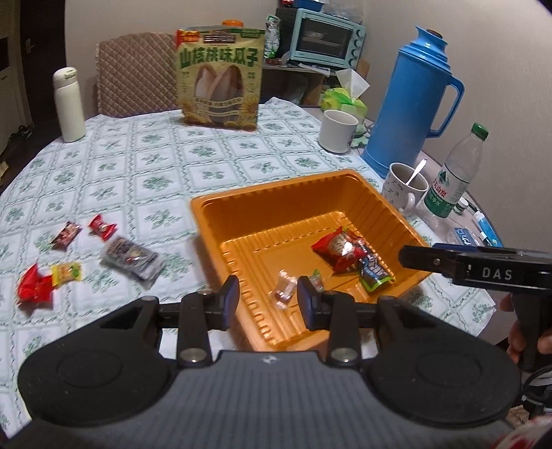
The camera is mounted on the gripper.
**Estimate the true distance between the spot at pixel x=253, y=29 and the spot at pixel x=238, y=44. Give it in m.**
0.044 m

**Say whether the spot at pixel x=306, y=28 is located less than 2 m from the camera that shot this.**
Yes

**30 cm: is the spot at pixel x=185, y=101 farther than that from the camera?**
Yes

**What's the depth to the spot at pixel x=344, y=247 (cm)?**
32.0 cm

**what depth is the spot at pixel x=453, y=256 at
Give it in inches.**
5.7 in

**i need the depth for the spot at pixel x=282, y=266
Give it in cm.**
32.7 cm

